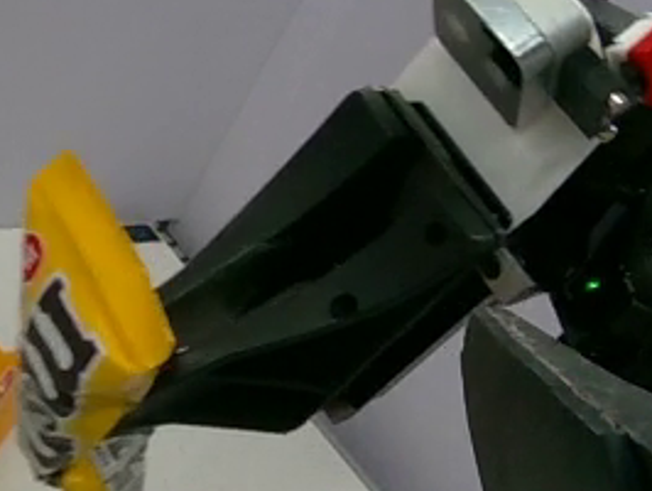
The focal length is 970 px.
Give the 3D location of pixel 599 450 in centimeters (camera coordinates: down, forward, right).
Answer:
(2.0, 9.7, 2.6)

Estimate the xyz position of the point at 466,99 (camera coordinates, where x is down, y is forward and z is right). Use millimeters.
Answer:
(-44, 292, 42)

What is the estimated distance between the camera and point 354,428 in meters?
1.106

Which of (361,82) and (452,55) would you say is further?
(361,82)

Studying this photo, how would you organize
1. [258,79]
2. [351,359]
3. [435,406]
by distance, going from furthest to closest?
[258,79] → [435,406] → [351,359]

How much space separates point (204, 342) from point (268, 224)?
0.041 meters

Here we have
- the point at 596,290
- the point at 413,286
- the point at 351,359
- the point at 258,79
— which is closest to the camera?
the point at 413,286

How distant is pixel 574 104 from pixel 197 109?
908 mm

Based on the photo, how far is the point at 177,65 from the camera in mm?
1066

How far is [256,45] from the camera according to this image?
3.703 ft

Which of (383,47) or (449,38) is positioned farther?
(383,47)

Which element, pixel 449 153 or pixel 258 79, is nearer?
pixel 449 153

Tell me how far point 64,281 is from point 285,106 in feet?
3.029

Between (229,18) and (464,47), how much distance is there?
82.4 centimetres

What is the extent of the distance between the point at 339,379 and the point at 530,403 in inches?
7.49

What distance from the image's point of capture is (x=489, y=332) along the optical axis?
0.140 metres

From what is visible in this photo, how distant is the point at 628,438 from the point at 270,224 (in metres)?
0.204

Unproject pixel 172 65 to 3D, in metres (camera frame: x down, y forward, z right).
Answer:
(-0.201, 1.060, -0.171)

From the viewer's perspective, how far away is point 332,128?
11.57 inches

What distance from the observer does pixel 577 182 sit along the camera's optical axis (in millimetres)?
355

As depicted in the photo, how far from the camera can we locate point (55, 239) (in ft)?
0.781

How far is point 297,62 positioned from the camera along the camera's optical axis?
113.2 centimetres

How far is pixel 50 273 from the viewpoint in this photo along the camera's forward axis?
0.796 ft
